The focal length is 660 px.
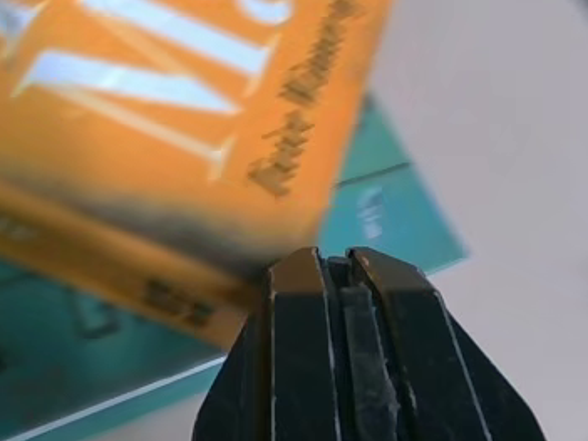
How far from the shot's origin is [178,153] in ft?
0.326

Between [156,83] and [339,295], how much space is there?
50 mm

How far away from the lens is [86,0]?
0.109 m

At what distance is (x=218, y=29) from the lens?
11.5cm

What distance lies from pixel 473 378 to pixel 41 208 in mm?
61

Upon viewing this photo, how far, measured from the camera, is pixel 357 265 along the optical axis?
0.086 m

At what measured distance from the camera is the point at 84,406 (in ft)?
0.345

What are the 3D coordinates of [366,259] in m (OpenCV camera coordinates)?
(0.009, 0.005, 0.087)

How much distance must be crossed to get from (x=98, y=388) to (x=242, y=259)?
0.033 meters

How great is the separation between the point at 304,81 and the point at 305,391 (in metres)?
0.068

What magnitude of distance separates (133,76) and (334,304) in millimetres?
53

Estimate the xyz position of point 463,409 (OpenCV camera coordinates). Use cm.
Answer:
(1.6, 1.8, 6.4)

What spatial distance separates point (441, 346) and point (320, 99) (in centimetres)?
6.0

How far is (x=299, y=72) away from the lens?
118 millimetres

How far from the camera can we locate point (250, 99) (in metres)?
0.110

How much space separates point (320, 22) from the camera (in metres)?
0.126

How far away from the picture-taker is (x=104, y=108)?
99 millimetres

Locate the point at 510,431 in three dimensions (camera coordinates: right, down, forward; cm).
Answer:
(2.0, 2.0, 6.4)
